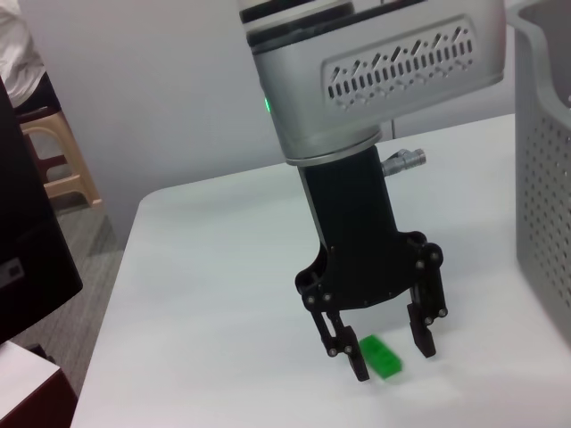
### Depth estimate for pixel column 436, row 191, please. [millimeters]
roughly 541 mm

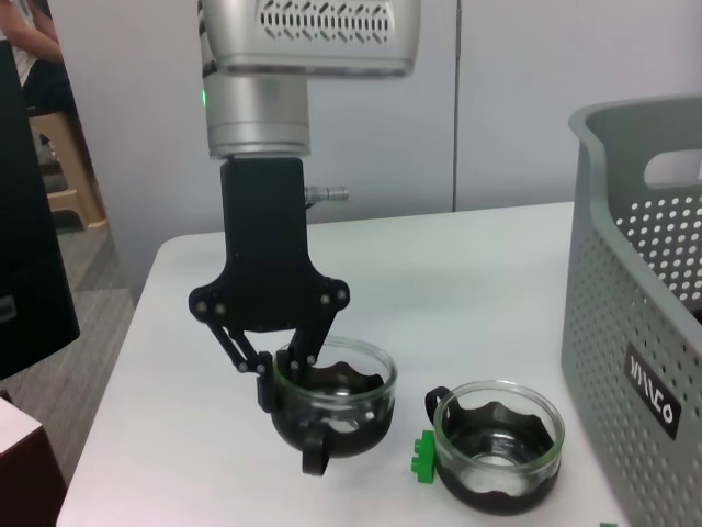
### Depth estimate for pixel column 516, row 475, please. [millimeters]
roughly 365 mm

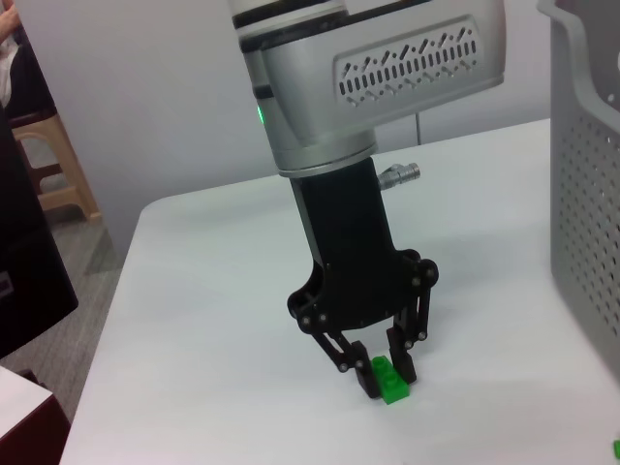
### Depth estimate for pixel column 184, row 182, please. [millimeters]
roughly 687 mm

